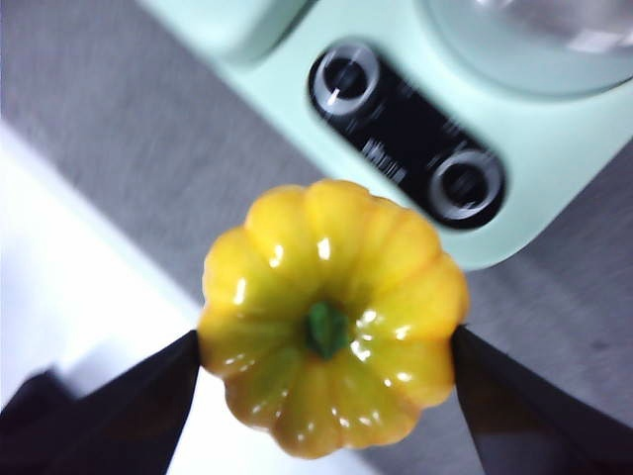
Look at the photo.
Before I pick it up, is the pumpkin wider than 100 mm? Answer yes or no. No
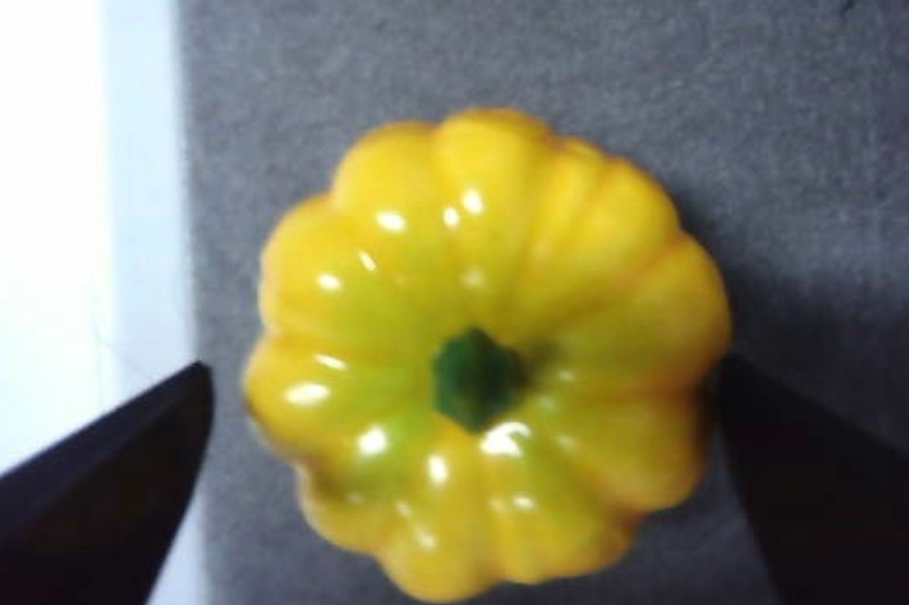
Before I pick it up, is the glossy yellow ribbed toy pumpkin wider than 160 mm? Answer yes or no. No
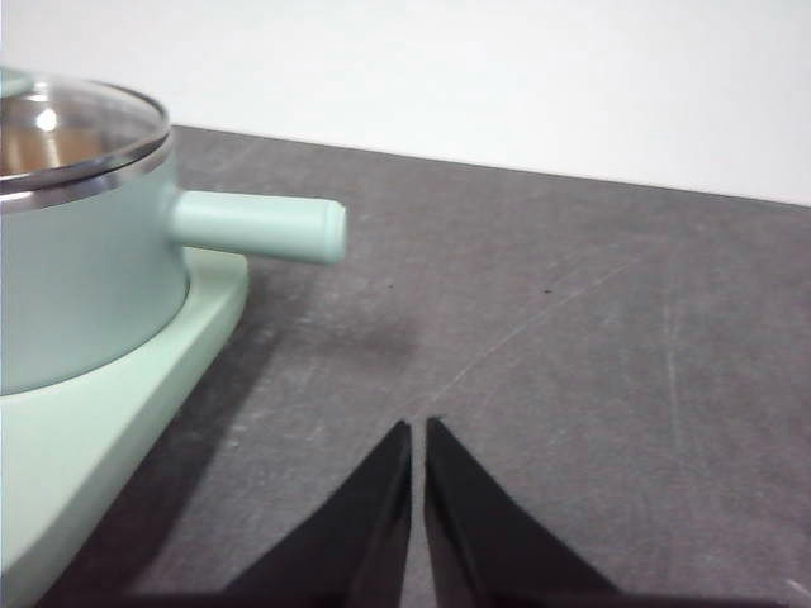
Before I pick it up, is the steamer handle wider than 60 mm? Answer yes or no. No
